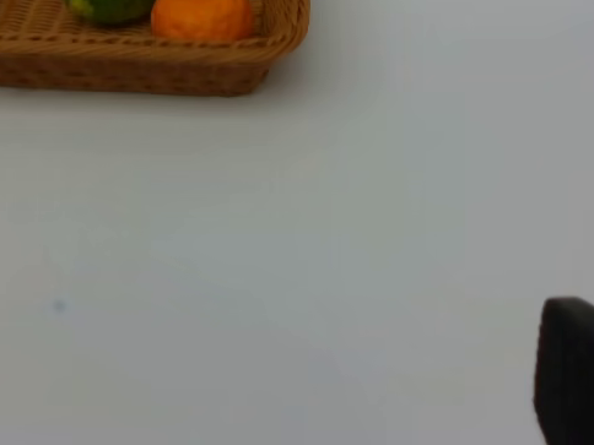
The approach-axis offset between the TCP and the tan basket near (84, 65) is 0.410 m.
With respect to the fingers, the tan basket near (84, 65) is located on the left.
